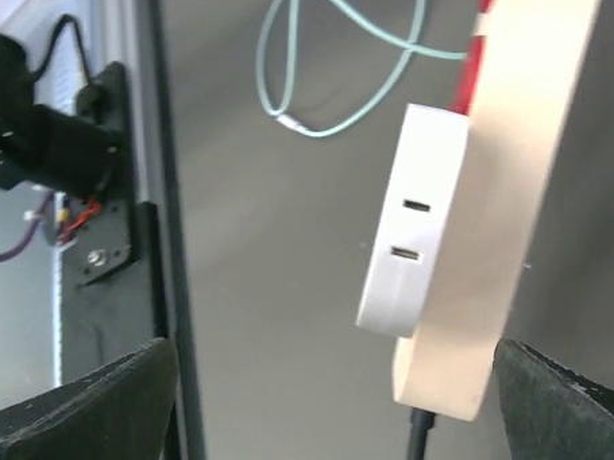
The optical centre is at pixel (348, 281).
Report x, y, z in cm for the white adapter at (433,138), relative to the camera, with axes x right, y down, z forward.
(2.2, -3.6, 13.3)

Taking the camera as the origin, where is the beige socket strip? Express it as x, y, z in cm along x right, y down, z forward.
(5.3, -7.2, 14.7)

